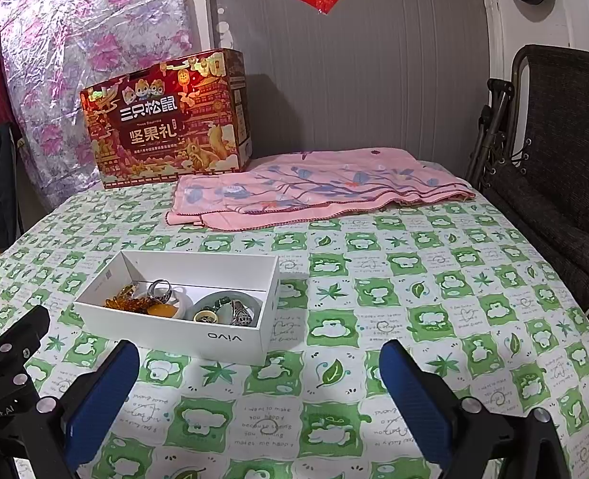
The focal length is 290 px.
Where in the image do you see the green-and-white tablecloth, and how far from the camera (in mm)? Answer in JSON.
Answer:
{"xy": [380, 322], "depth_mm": 255}

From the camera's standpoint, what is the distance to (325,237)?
1.258 feet

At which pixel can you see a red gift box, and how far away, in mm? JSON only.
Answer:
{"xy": [168, 119], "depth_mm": 564}

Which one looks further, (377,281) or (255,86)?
(255,86)

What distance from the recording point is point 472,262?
32.7 centimetres

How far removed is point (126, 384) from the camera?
0.080 meters

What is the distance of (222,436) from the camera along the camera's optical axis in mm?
164

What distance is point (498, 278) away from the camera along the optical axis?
0.973 ft

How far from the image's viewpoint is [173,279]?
0.306 metres

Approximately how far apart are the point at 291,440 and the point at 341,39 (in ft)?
2.725

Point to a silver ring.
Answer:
[160, 289]

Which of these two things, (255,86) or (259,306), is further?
(255,86)

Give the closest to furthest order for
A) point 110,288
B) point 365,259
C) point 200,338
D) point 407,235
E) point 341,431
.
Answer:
point 341,431 → point 200,338 → point 110,288 → point 365,259 → point 407,235

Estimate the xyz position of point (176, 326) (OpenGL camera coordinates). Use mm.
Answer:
(-91, -66, -206)

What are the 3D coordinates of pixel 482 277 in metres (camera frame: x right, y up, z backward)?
(0.231, -0.040, -0.302)

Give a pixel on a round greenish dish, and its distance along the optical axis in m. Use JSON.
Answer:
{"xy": [227, 311], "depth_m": 0.259}

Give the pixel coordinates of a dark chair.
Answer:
(570, 164)

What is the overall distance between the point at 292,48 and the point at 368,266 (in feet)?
2.090

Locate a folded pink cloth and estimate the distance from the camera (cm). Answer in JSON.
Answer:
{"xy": [319, 187], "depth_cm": 51.0}

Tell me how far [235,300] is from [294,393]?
10.3 cm

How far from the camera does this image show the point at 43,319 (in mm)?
117

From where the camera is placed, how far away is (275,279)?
0.865 feet

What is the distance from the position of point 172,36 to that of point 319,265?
2.283 ft
